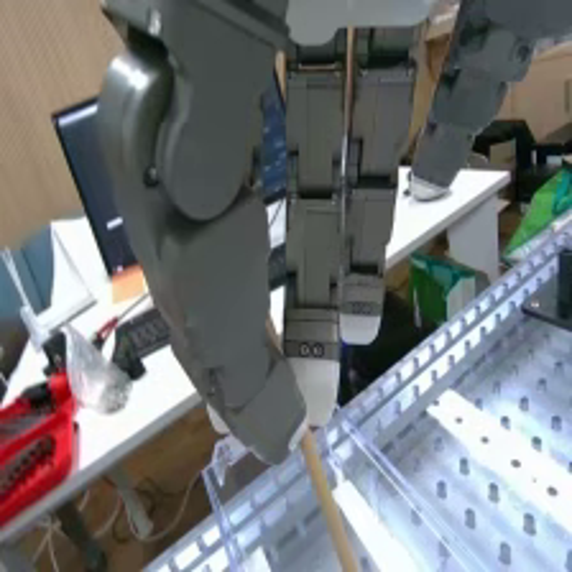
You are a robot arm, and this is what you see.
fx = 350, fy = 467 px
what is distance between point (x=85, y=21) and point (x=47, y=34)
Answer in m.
0.21
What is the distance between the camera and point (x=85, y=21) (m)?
2.03
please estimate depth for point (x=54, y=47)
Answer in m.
2.01
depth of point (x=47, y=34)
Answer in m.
1.99
